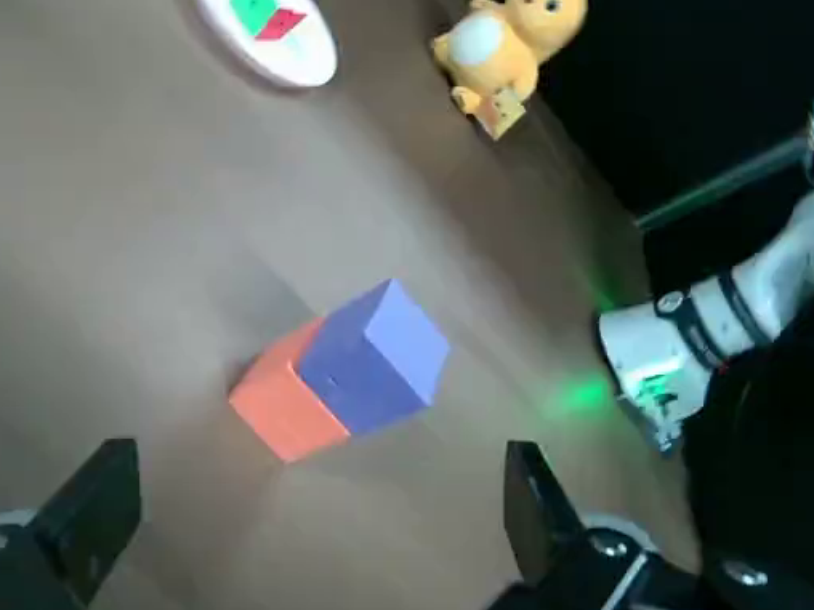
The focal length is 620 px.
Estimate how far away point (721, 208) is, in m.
1.40
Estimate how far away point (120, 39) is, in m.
0.49
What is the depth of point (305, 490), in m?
0.42
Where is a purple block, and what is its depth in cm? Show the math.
Location: (374, 361)
Endpoints: (325, 406), (428, 318)
Apparent span = √((428 − 325)² + (406 − 318)²) = 135 px
Physical span ≈ 8.3 cm
Distance from the camera = focal length × physical span ÷ apparent span = 620 × 8.3 ÷ 135 = 38.1 cm
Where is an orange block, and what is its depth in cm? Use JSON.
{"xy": [273, 399], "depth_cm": 39.1}
